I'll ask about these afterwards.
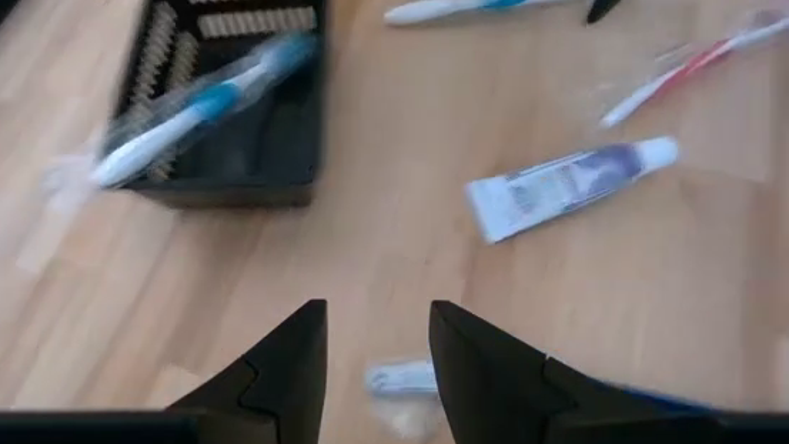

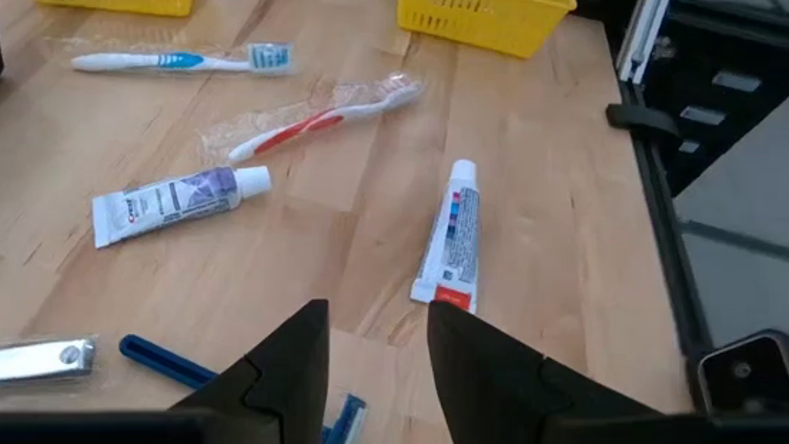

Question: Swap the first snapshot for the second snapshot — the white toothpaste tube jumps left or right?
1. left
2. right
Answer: 1. left

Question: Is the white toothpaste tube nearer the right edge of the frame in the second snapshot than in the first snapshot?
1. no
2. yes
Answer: 1. no

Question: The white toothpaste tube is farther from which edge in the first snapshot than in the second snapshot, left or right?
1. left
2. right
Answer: 1. left

